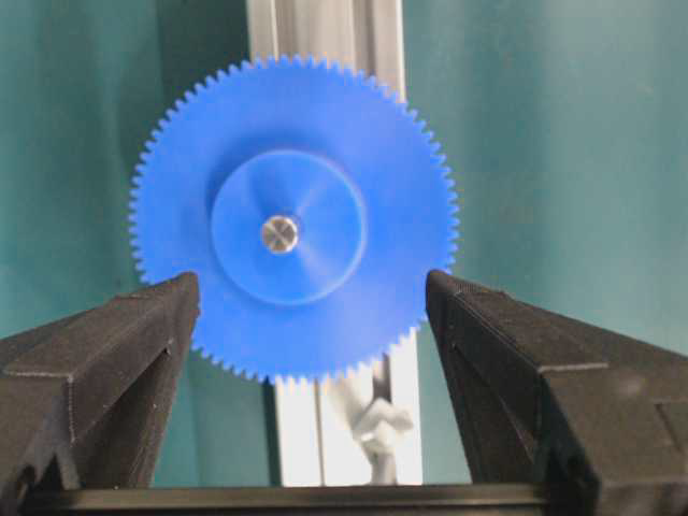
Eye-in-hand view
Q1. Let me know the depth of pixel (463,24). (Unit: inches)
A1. About 12 in from the camera.

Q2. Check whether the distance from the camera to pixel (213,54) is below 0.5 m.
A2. yes

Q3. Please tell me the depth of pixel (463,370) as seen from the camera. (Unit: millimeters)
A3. Roughly 141 mm.

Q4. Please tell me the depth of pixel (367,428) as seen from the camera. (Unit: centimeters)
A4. Depth: 29 cm.

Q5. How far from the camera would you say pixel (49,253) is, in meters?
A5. I'd say 0.32 m.

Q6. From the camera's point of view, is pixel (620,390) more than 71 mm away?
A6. yes

